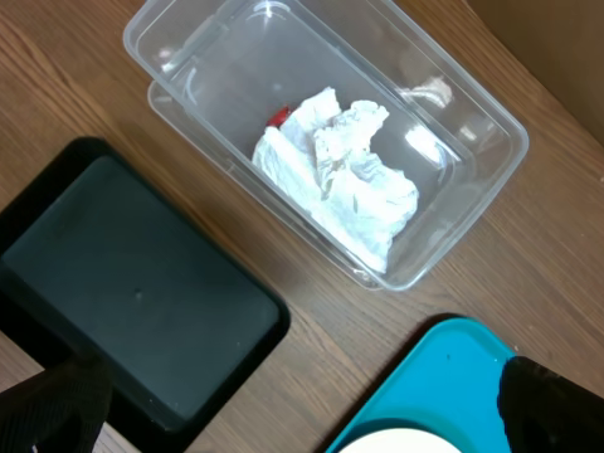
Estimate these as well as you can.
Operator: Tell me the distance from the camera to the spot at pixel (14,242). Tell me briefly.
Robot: Estimated at 40.3 cm.
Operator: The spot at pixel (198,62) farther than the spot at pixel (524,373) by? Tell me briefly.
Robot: 34.7 cm behind.
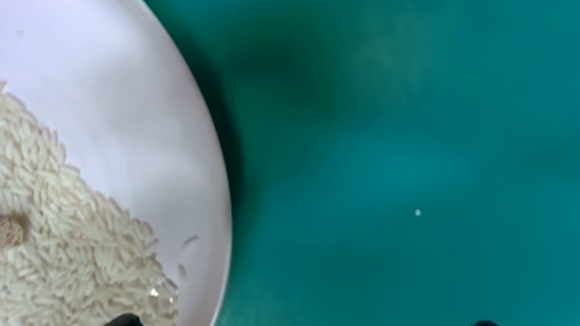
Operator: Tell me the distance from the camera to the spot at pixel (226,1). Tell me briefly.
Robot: Estimated at 13.5 cm.
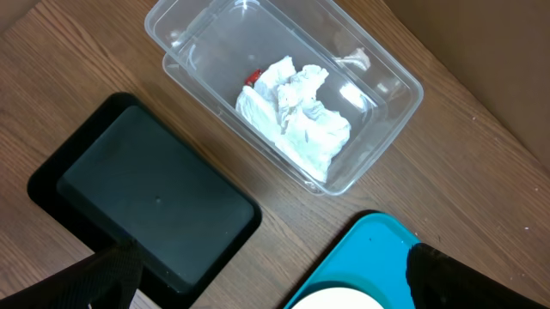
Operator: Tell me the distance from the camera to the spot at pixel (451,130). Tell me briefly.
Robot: Estimated at 46.5 cm.
